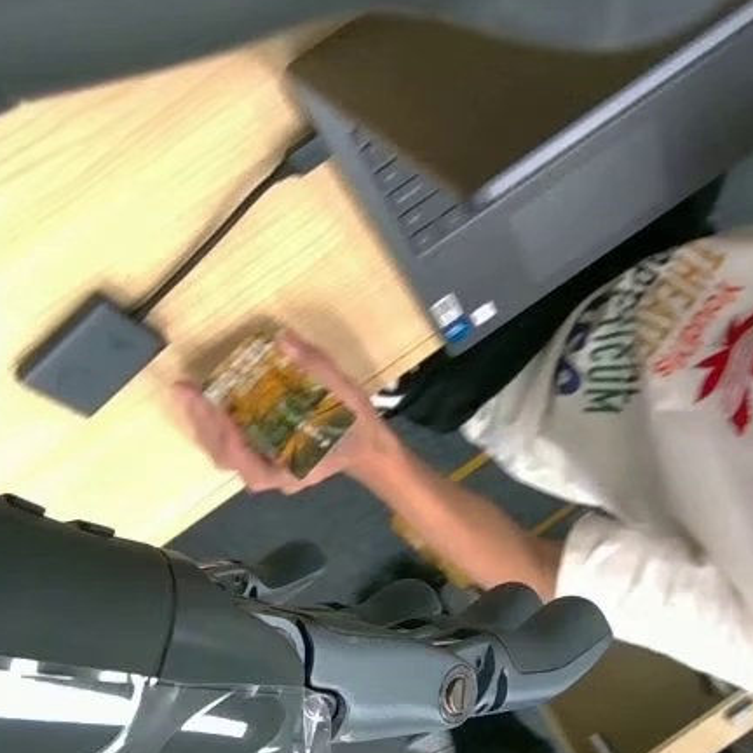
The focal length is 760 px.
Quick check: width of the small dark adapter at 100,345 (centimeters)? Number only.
6.6
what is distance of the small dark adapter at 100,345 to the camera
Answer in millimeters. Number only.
429
